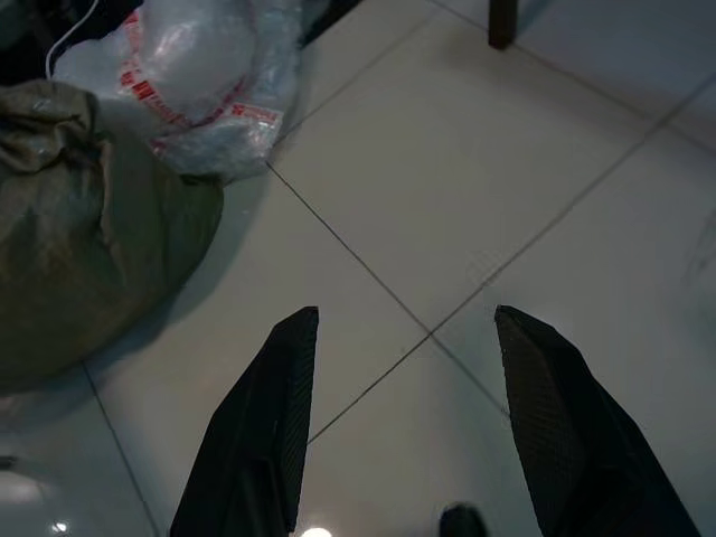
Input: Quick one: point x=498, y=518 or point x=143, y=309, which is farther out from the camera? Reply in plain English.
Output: Given point x=143, y=309 and point x=498, y=518, the farther one from the lens is point x=143, y=309.
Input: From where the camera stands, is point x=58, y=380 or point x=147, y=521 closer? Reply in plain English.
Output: In the depth comparison of point x=58, y=380 and point x=147, y=521, the closer one is point x=147, y=521.
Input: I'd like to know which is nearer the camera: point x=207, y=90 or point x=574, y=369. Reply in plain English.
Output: From the camera's viewpoint, the closer of point x=207, y=90 and point x=574, y=369 is point x=574, y=369.
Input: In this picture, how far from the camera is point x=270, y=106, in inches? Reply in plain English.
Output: Point x=270, y=106 is at a depth of 38.0 inches.
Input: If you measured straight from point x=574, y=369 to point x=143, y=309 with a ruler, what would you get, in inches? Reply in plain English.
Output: A string stretched from point x=574, y=369 to point x=143, y=309 would measure 35.0 inches.
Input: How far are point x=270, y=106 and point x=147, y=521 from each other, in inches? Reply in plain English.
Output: Taking depth into account, point x=270, y=106 and point x=147, y=521 are 32.6 inches apart.
